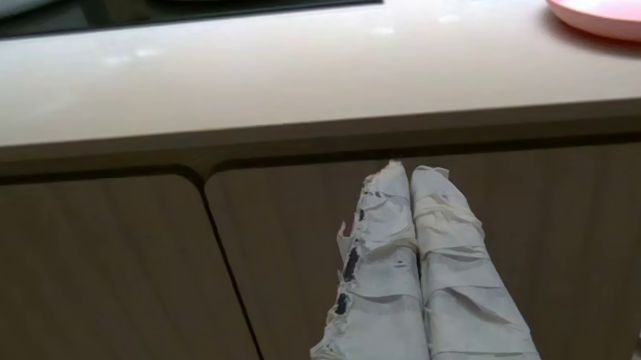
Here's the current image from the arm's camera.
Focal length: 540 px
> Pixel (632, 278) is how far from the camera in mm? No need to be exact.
483 mm
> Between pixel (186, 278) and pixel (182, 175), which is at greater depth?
Pixel (186, 278)
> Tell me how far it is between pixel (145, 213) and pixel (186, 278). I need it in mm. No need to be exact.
84 mm
